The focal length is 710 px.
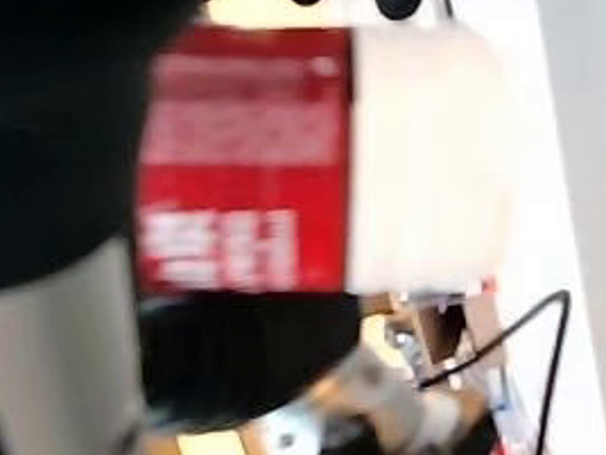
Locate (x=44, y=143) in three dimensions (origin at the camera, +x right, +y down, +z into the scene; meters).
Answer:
(-0.023, -0.008, 0.064)

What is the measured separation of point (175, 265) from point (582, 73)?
29.8 centimetres

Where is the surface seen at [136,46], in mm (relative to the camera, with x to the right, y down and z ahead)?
(-15, -16, 64)

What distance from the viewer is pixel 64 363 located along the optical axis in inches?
3.30

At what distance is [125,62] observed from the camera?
64mm

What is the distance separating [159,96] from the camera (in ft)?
0.448

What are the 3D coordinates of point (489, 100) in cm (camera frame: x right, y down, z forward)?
(3.7, -2.5, 13.8)

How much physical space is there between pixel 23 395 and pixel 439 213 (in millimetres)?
87

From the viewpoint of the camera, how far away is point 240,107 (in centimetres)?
13.7

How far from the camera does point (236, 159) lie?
0.138 metres

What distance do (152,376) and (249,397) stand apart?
32 mm

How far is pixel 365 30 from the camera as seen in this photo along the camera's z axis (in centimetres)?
14.2

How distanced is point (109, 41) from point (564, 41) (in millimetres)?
350

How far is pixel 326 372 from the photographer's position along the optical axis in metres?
0.232

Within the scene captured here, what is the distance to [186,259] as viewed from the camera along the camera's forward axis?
149 mm

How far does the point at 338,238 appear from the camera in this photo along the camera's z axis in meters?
0.145

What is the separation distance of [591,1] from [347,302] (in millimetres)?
227
